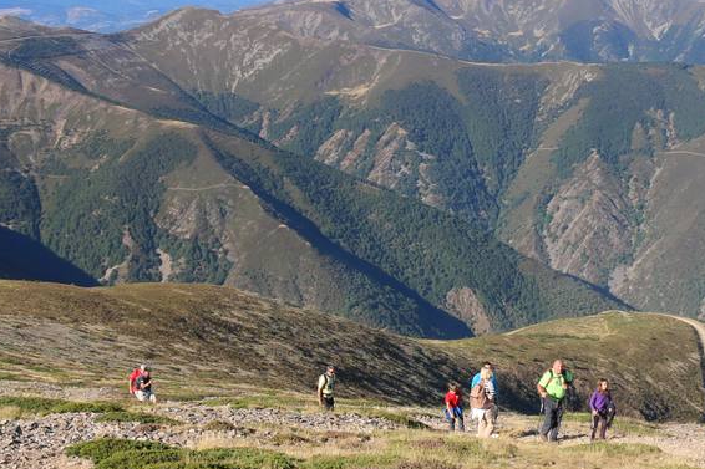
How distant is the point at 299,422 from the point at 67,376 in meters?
29.1

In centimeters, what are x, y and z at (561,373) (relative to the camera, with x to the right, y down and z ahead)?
(824, 554, 3477)

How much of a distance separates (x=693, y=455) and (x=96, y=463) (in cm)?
2211

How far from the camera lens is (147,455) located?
1041 inches

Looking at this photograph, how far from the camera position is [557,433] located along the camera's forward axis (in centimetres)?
3665

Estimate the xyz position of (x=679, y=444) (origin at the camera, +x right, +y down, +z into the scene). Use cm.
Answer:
(1461, 943, 3936)

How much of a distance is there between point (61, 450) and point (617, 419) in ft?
113

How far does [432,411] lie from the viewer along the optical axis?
59.3m

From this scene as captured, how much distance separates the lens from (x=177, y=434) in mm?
33437

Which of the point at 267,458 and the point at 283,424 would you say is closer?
the point at 267,458

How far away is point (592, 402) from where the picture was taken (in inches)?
1452

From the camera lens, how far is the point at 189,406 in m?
46.1

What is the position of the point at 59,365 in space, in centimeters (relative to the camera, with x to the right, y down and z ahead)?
(-2416, 1086, 7321)

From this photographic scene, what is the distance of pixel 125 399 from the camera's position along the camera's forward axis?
48.5 meters

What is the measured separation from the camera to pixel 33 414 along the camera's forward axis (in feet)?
126

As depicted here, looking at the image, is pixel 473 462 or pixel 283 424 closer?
pixel 473 462

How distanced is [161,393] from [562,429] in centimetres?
2607

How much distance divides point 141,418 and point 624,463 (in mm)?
19321

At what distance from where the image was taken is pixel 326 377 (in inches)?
1838

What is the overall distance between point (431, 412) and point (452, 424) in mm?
15103
